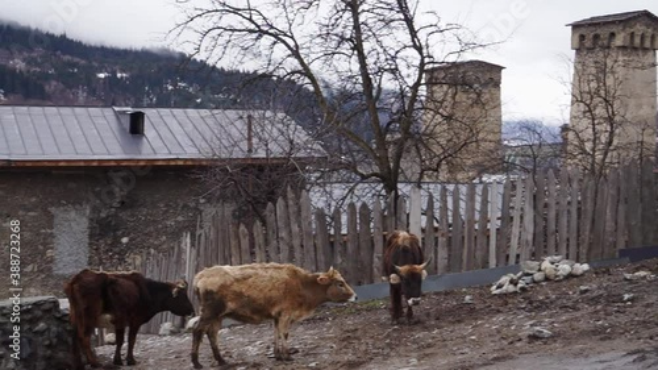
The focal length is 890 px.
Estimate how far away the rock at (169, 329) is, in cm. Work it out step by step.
Edges: (157, 333), (178, 330)
Physical size ~ 32.8 cm
Size in the image = sqrt((178 - 157)**2 + (333 - 330)**2) = 21 px
Distance from the camera = focal length * physical size / size in the image = 890 * 32.8 / 21 = 1390.1 cm
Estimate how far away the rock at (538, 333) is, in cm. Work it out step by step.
Edges: (528, 333), (552, 333)
Physical size ~ 22.4 cm
Size in the image = 552 - 528 = 24 px
Distance from the camera = focal length * physical size / size in the image = 890 * 22.4 / 24 = 830.7 cm
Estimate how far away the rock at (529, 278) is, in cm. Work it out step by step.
Edges: (519, 282), (543, 275)
Physical size ~ 31.4 cm
Size in the image = sqrt((543 - 519)**2 + (282 - 275)**2) = 25 px
Distance from the camera = focal length * physical size / size in the image = 890 * 31.4 / 25 = 1117.8 cm
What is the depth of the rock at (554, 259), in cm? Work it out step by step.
Edges: (543, 259), (565, 259)
Physical size ~ 28.7 cm
Size in the image = 565 - 543 = 22 px
Distance from the camera = focal length * physical size / size in the image = 890 * 28.7 / 22 = 1161.0 cm
